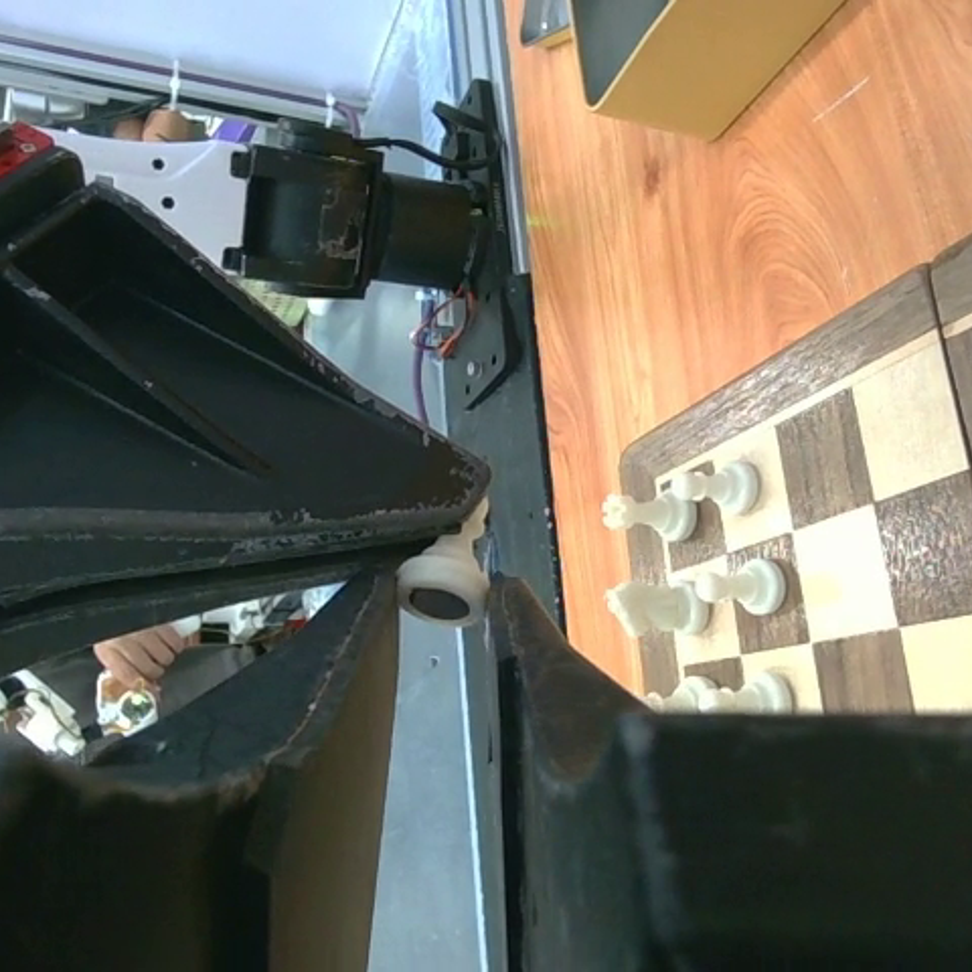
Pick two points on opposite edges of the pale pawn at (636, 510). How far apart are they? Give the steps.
Actual size: about 2.9 cm
Opposite edges: (605, 503), (694, 523)
Apparent size = sqrt((694 - 605)^2 + (523 - 503)^2) = 91 px
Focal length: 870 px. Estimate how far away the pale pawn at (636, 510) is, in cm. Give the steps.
Distance from the camera = focal length * actual size / apparent size = 870 * 2.9 / 91 = 27.7 cm
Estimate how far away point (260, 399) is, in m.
0.143
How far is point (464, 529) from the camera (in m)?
0.146
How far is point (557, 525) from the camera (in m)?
0.426
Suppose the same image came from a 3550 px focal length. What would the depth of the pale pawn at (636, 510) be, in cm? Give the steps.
Distance from the camera = focal length * actual size / apparent size = 3550 * 2.9 / 91 = 113.1 cm
